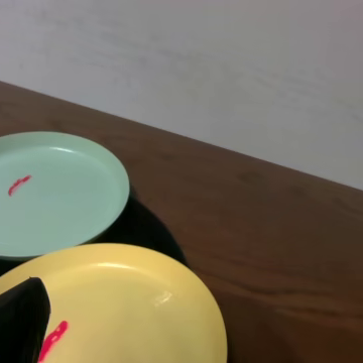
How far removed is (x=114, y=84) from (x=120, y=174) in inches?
11.43

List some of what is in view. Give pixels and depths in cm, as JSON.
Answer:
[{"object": "white wall", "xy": [283, 71], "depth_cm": 52.4}, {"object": "back mint plate", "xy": [29, 195], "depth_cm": 35.5}]

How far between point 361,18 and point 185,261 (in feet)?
1.429

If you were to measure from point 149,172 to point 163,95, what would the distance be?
182 millimetres

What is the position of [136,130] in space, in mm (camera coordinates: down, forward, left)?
(-92, 598, 80)

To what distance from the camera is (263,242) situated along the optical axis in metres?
0.398

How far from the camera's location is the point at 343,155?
55.8cm

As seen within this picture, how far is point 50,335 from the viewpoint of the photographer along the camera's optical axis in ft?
0.780

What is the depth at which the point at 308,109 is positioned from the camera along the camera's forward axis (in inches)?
21.26

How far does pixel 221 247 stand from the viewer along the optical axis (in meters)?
0.375

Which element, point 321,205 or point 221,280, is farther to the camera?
point 321,205

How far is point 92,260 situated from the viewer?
0.953ft

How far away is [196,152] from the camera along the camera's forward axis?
22.47 inches

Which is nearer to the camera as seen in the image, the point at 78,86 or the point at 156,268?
the point at 156,268

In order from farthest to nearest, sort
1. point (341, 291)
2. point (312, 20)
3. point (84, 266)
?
point (312, 20) > point (341, 291) > point (84, 266)

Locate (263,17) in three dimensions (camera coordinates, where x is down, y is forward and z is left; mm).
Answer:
(-255, 500, -129)

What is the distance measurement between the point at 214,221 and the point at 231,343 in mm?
164

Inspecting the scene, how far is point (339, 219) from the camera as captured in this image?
1.579ft
